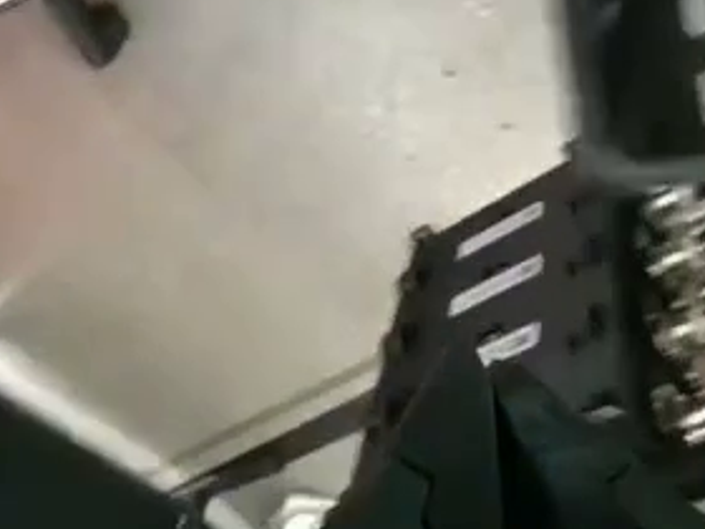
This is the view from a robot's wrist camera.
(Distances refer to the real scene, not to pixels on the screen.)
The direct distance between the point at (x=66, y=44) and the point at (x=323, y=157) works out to 0.39 m.
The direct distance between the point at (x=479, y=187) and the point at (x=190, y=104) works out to 0.43 m.
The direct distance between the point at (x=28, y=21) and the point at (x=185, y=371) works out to 0.68 m.
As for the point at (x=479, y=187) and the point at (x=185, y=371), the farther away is the point at (x=185, y=371).
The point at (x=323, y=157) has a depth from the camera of 1.20 m.
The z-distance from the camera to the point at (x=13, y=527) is 1.45 m.
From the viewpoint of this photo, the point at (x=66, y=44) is 1.17 m away.
